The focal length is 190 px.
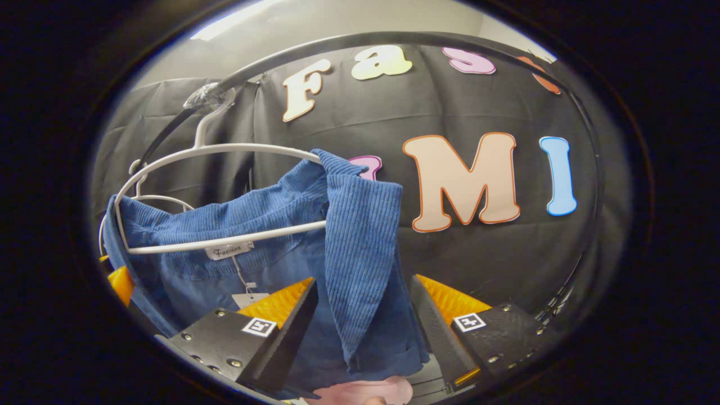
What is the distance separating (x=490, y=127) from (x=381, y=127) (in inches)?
13.36

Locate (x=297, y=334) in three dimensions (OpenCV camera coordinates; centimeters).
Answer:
(-3.8, 8.7, 7.7)

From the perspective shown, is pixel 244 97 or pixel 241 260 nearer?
pixel 241 260

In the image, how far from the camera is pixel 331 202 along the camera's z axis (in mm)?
150

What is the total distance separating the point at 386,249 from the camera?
0.14 m

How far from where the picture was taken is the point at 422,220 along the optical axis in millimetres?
485

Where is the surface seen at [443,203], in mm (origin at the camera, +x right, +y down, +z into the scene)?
(225, -12, 460)

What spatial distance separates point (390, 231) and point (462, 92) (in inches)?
22.67

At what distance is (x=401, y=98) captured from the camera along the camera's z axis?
0.46 metres

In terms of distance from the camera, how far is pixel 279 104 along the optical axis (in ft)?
1.95

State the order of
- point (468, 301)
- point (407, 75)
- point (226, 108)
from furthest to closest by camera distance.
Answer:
1. point (226, 108)
2. point (407, 75)
3. point (468, 301)

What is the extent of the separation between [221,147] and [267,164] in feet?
2.04

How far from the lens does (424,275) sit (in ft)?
1.64

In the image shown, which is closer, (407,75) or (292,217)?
(292,217)

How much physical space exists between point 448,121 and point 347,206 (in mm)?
475

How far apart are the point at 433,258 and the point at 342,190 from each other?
1.490ft

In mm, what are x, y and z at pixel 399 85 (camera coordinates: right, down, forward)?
(125, -452, 454)

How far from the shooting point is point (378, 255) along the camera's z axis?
14.5 cm

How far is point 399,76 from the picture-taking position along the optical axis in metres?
0.45

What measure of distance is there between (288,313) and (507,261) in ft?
1.99

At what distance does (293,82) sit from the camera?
56.7cm

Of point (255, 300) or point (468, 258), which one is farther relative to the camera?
point (468, 258)

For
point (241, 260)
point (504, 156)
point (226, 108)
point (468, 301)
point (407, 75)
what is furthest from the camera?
point (226, 108)
